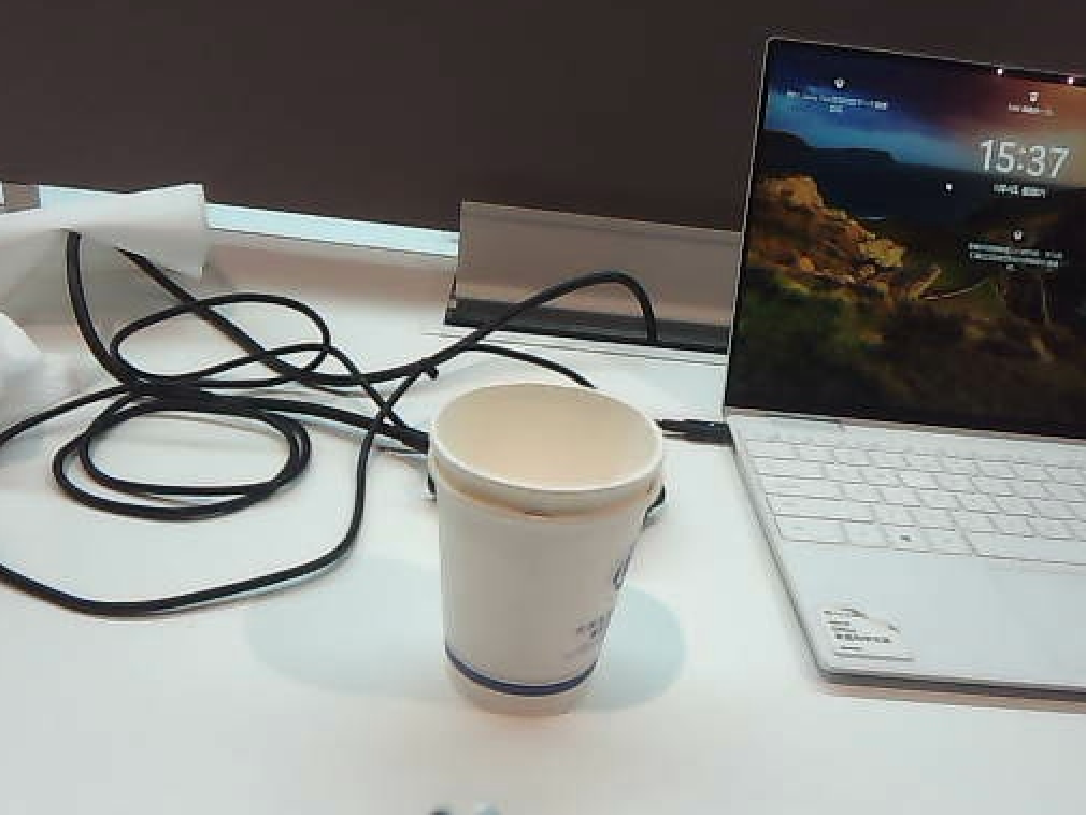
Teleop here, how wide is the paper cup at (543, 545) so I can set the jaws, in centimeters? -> Approximately 6.1 cm.
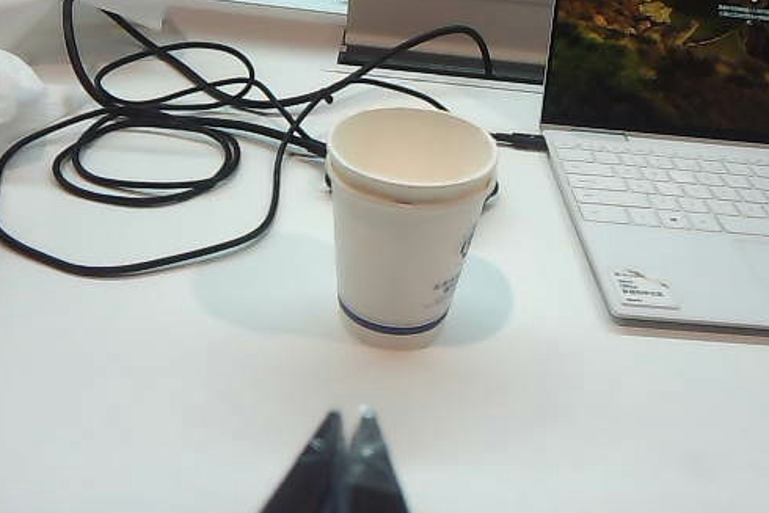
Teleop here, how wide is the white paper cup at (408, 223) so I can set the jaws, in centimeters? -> Approximately 6.0 cm.
